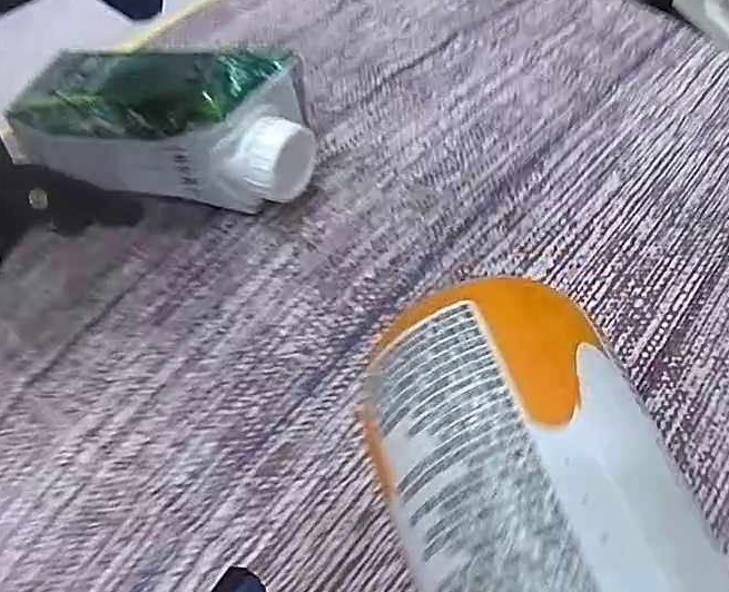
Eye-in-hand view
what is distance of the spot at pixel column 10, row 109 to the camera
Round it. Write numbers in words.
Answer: Twenty-six centimetres
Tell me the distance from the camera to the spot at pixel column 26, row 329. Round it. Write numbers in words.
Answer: Twenty-four centimetres
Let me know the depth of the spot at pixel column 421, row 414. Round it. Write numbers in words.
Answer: Thirteen centimetres
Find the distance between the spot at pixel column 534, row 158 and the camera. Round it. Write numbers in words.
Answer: Twenty-six centimetres
